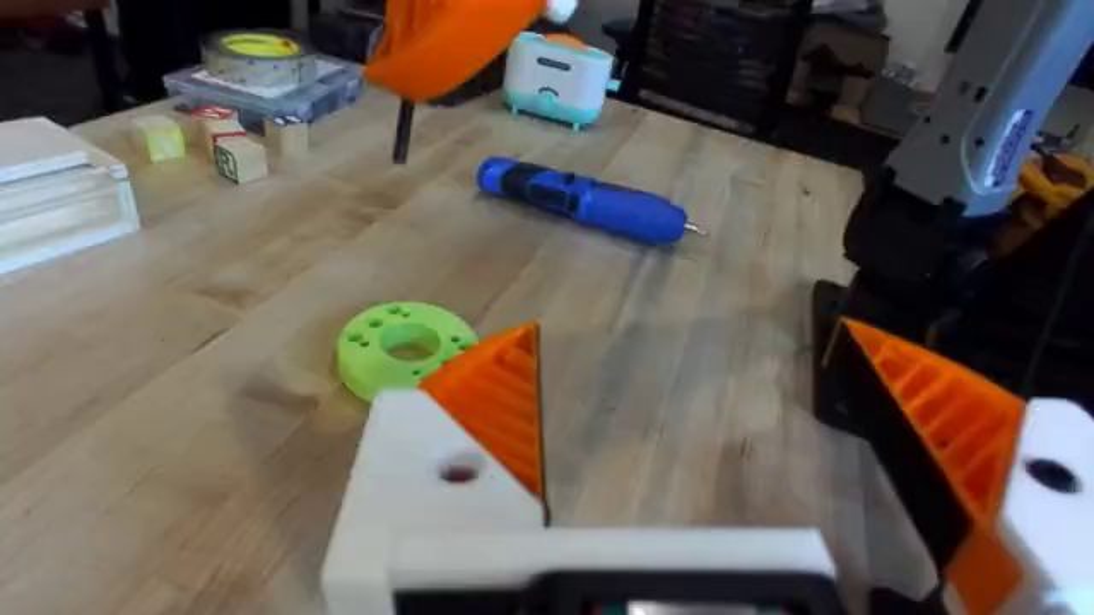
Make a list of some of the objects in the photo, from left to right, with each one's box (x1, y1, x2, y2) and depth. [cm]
- white wooden box: [0, 118, 140, 273]; 43.2 cm
- wooden alphabet block: [132, 114, 185, 162]; 55.0 cm
- clear plastic case: [164, 55, 364, 133]; 71.2 cm
- tape roll: [202, 31, 313, 87]; 64.3 cm
- wooden alphabet block: [202, 120, 246, 161]; 56.3 cm
- wooden alphabet block: [214, 137, 268, 184]; 54.0 cm
- wooden alphabet block: [263, 116, 309, 159]; 60.4 cm
- lime green plastic ring: [335, 302, 479, 401]; 40.2 cm
- blue electric screwdriver: [477, 157, 703, 246]; 57.1 cm
- white toy toaster: [504, 32, 619, 130]; 77.9 cm
- black mesh chair: [621, 0, 812, 138]; 172.7 cm

